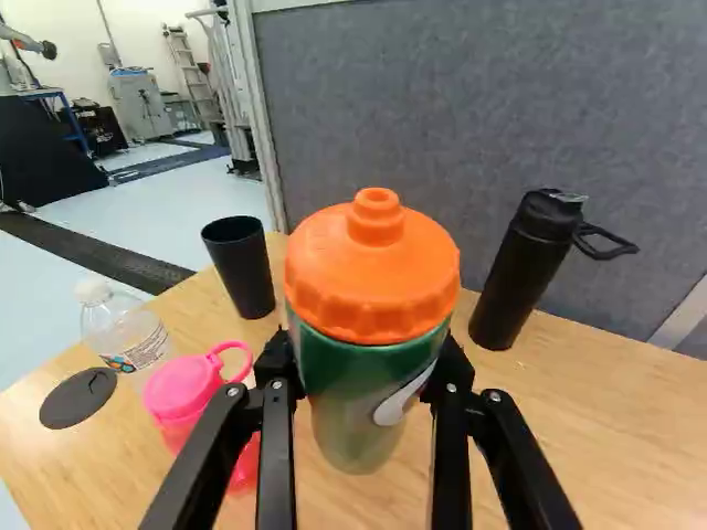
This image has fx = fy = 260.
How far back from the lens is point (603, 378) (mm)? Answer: 392
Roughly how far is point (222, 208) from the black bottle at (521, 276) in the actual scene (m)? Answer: 2.823
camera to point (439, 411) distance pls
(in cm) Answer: 11.5
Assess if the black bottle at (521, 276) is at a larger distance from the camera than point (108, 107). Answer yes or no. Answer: no
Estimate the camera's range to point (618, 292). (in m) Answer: 0.452
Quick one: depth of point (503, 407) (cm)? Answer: 11.3
